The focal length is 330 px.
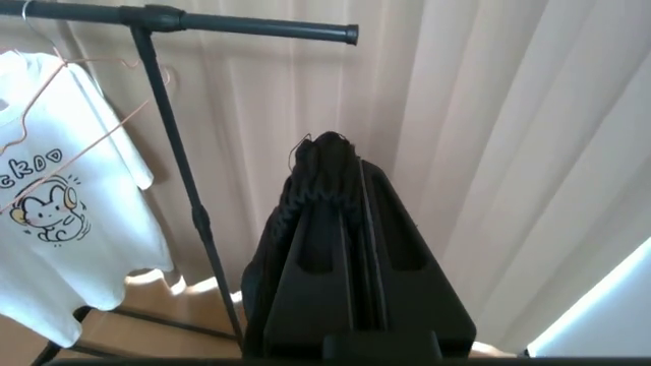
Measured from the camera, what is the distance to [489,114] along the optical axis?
72.3 centimetres

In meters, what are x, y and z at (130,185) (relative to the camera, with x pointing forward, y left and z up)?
(0.931, 0.547, -0.007)

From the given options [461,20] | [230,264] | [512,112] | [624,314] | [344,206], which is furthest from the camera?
[230,264]

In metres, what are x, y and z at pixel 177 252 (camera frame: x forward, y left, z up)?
(1.283, 0.571, -0.270)

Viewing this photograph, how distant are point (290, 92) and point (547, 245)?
32.78 inches

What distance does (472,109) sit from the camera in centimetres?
72.3

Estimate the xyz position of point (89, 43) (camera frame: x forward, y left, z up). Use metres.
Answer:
(0.773, 0.555, 0.330)

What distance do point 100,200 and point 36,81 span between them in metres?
0.347

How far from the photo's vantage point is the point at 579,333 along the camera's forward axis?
1.020 meters

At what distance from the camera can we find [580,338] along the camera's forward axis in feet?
3.318

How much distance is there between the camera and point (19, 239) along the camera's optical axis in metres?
0.805

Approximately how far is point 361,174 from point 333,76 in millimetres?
660

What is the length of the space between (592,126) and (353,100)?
1.673 ft

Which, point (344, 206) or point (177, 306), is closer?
point (344, 206)

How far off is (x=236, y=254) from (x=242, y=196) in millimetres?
353

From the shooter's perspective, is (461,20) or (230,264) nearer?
(461,20)

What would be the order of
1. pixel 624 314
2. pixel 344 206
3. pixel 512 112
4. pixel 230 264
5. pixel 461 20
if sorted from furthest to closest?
pixel 230 264, pixel 624 314, pixel 512 112, pixel 461 20, pixel 344 206

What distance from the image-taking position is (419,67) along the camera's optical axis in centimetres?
67.8

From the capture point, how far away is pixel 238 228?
1.186m

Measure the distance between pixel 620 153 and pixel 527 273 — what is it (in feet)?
1.539

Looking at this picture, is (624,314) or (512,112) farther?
(624,314)

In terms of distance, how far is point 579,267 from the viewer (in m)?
0.968

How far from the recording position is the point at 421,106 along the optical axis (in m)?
0.734
